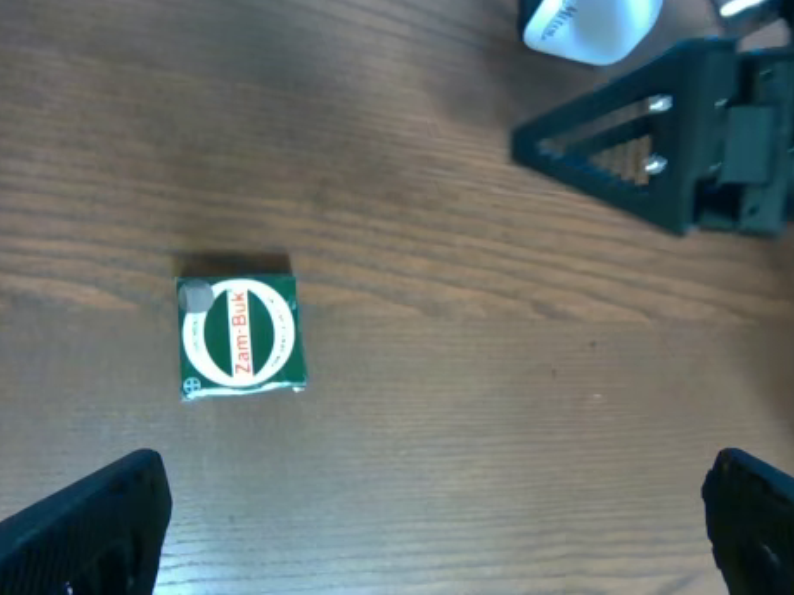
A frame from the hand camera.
To grasp the small green box, the gripper must open about 6.0 cm.
The picture puts the small green box at a depth of 29.5 cm.
